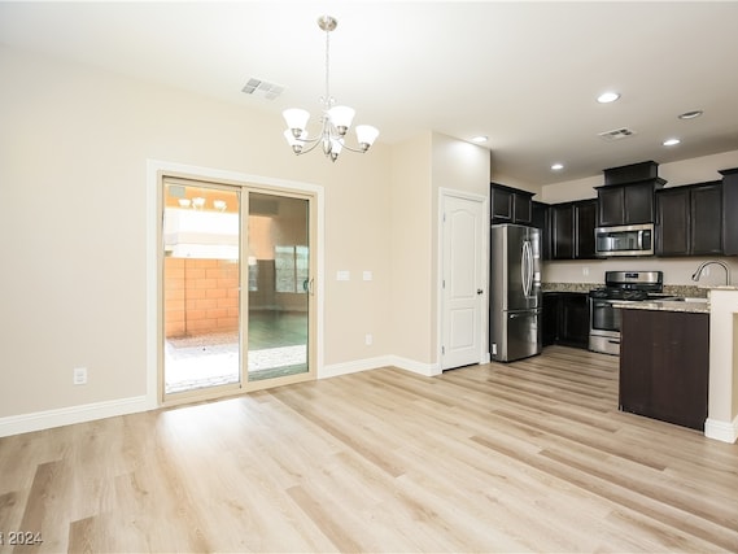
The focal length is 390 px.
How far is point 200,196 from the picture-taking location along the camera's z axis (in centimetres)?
383

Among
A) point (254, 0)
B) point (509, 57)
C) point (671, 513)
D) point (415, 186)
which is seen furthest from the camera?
point (415, 186)

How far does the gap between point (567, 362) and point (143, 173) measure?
533cm

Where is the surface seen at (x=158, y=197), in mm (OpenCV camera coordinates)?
(-1861, -704, 3512)

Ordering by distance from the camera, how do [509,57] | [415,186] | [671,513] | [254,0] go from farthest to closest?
1. [415,186]
2. [509,57]
3. [254,0]
4. [671,513]

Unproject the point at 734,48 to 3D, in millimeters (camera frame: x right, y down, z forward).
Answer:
(2677, -1668, 2713)

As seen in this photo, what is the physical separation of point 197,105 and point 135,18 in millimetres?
1090

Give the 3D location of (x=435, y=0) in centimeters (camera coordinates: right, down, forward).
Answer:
(41, -169, 235)

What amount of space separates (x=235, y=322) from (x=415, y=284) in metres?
2.10

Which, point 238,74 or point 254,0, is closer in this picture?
point 254,0

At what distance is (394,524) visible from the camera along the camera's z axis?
1856 millimetres

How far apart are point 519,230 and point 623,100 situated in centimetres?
194

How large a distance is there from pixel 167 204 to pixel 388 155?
8.84ft

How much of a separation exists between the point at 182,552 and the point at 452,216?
407 cm

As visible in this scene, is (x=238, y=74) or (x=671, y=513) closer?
(x=671, y=513)

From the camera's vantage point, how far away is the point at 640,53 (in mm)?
2812

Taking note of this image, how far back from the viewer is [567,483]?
2161mm

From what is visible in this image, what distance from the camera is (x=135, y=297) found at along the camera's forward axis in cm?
342

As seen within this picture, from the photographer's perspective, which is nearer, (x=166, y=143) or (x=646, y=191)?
(x=166, y=143)

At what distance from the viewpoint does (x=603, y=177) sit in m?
6.39

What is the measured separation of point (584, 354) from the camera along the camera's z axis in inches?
219

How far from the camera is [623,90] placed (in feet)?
11.1

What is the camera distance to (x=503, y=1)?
233 centimetres
